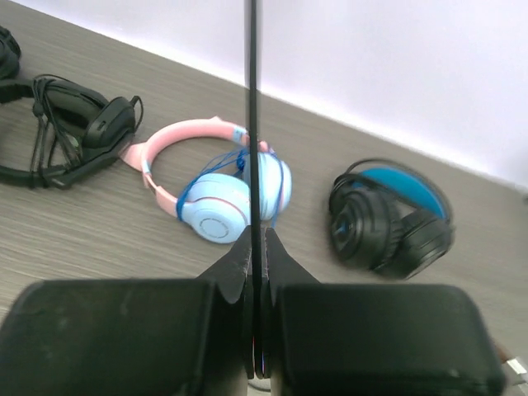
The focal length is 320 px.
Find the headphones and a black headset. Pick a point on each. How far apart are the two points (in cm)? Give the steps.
Headphones: pixel (376, 239), depth ≈ 36.7 cm
Black headset: pixel (94, 127), depth ≈ 38.1 cm
Difference across the image ≈ 35.5 cm
Depth difference = 38.1 - 36.7 = 1.4 cm
Straight-line distance = sqrt(difference across the image^2 + depth difference^2) = sqrt(35.5^2 + 1.4^2) = 35.5 cm
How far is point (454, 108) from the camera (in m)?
0.580
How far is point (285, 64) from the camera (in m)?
0.584
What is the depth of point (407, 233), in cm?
37.7
